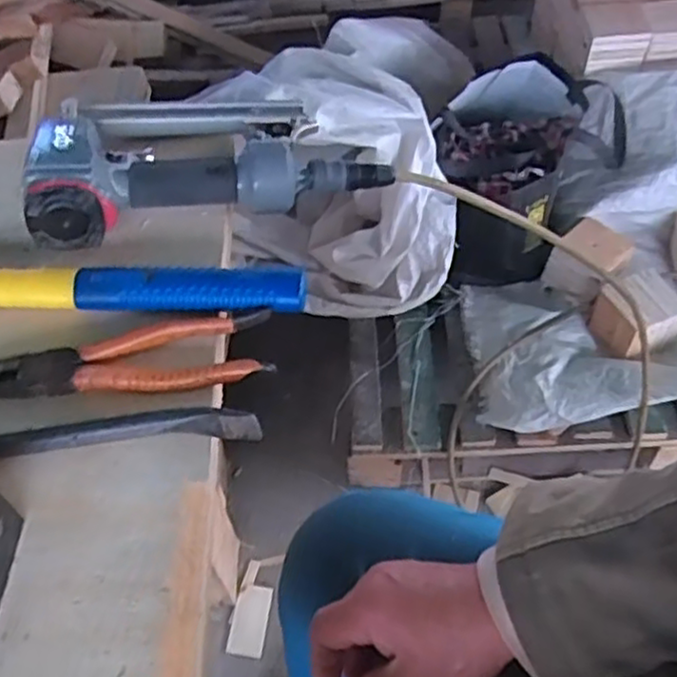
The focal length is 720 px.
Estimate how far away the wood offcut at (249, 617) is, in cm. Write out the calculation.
Opposite edges: (256, 585), (243, 657)
Actual size ≈ 10.4 cm
Apparent size = √((256 − 243)² + (657 − 585)²) = 73 px
Depth = focal length × actual size ÷ apparent size = 720 × 10.4 ÷ 73 = 102.6 cm
